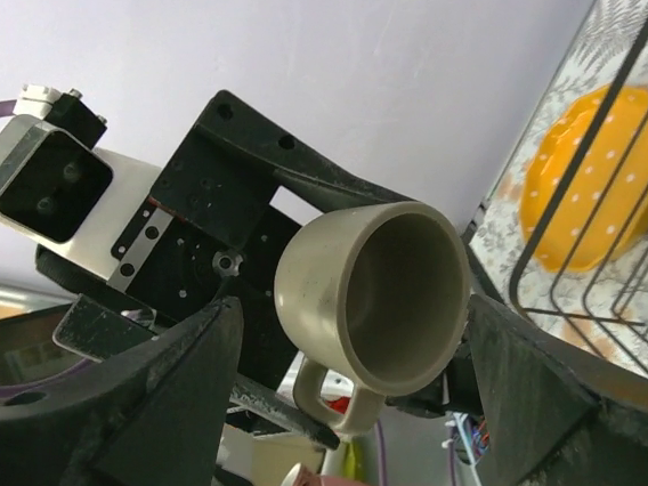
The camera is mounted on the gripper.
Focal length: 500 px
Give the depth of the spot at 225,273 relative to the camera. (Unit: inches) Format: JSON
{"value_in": 10}
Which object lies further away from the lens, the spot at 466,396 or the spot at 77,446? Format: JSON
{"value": "spot at 466,396"}
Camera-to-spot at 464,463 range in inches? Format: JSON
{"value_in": 23}
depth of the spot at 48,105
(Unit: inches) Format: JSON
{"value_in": 8}
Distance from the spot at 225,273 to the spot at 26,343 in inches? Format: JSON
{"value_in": 25}
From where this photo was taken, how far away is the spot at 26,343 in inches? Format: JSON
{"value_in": 30}
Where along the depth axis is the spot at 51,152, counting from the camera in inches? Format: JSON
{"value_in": 8}
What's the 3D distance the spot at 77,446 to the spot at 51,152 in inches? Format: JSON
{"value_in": 7}
